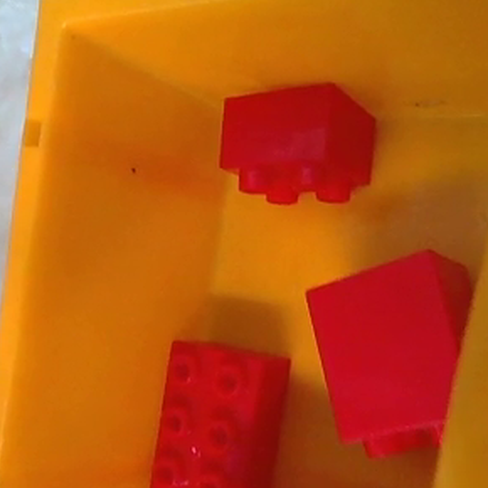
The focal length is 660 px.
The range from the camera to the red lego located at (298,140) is 6.6 inches.
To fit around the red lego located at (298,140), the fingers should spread 1.1 inches.
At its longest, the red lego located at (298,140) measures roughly 1.6 inches.
